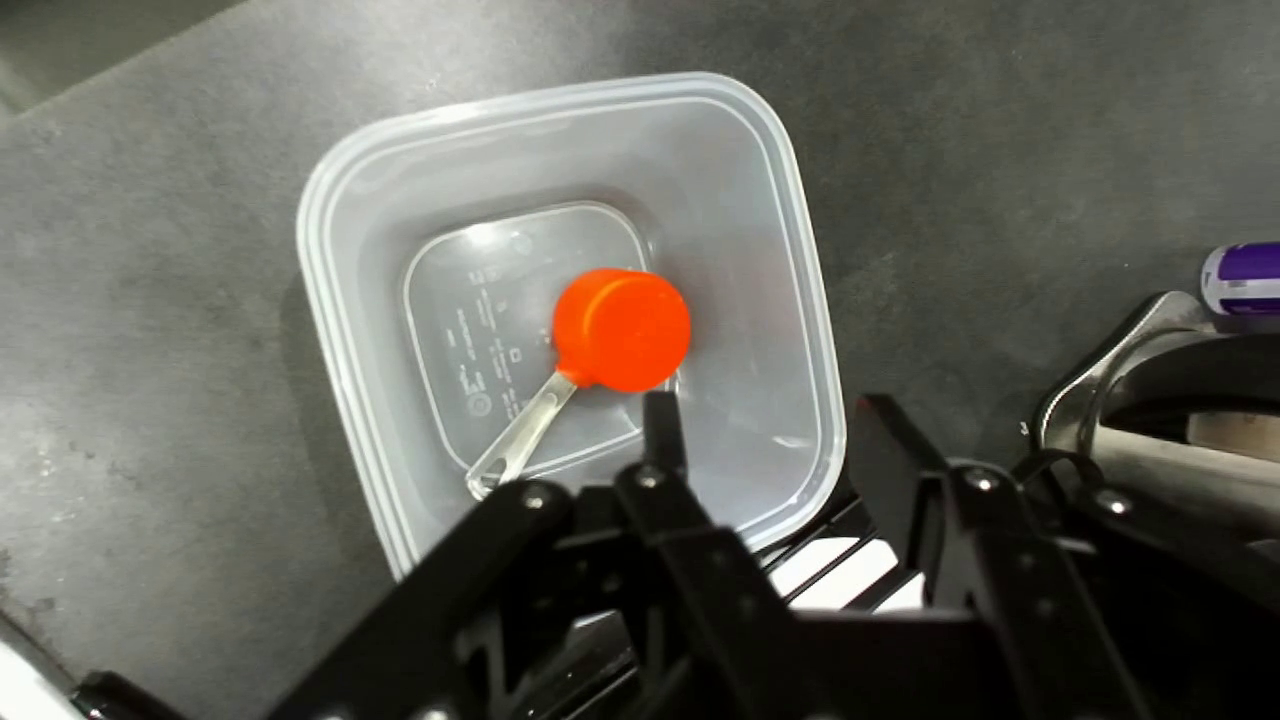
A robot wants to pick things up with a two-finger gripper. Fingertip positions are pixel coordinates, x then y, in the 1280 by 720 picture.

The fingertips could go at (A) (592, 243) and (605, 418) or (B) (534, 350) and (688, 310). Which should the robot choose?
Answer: A

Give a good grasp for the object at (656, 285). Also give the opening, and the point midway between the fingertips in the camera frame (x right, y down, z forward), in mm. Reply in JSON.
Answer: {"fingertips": [[602, 409], [619, 248]], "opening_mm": 71, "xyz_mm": [-14, -13, 323]}

